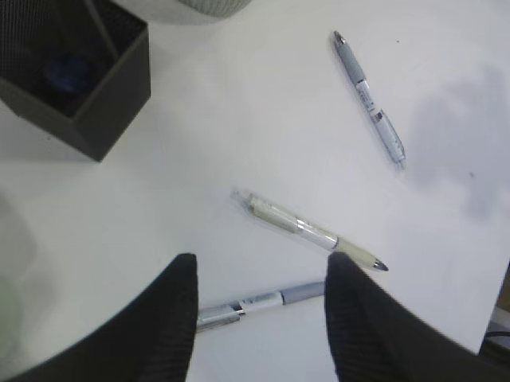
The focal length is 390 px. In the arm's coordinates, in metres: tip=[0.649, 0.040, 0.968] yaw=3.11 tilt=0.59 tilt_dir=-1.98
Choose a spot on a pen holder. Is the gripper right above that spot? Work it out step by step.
Pen holder: at (75, 73)
Where the gripper would land: (198, 261)
Gap right in the image ≈ -0.096 m
Gap up in the image ≈ 0.136 m
Image right, in the arm's axes = (cos(yaw), sin(yaw)) = (cos(3.11), sin(3.11)) = (-1.000, 0.032)
Image up, in the arm's axes = (-sin(yaw), cos(yaw)) = (-0.032, -1.000)
Move = gap right * image right + gap up * image up = -0.096 * (-1.000, 0.032) + 0.136 * (-0.032, -1.000) = (0.092, -0.139) m
Target = tip + move = (0.649, 0.040) + (0.092, -0.139) = (0.741, -0.099) m
Distance to move = sqrt(0.092^2 + (-0.139)^2) = 0.167 m
Lined up (within 0.02 m)? 0.167 >= 0.02, so no
